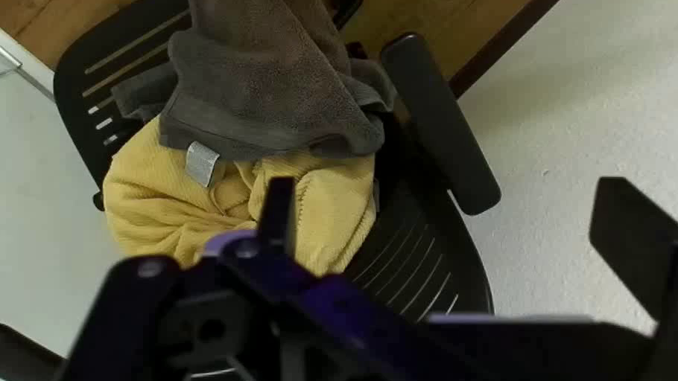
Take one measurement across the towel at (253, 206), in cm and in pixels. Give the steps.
Actual size ≈ 37.0 cm
Edges: (104, 181), (370, 226)
Apparent size = √((370 − 104)² + (226 − 181)²) = 270 px
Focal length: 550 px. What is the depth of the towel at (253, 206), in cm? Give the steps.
Distance from the camera = focal length × actual size / apparent size = 550 × 37.0 / 270 = 75.4 cm
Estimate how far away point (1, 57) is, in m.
1.221
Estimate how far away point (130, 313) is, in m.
0.094
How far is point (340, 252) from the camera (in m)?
0.735
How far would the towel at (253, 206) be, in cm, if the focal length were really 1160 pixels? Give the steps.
Distance from the camera = focal length × actual size / apparent size = 1160 × 37.0 / 270 = 159.0 cm
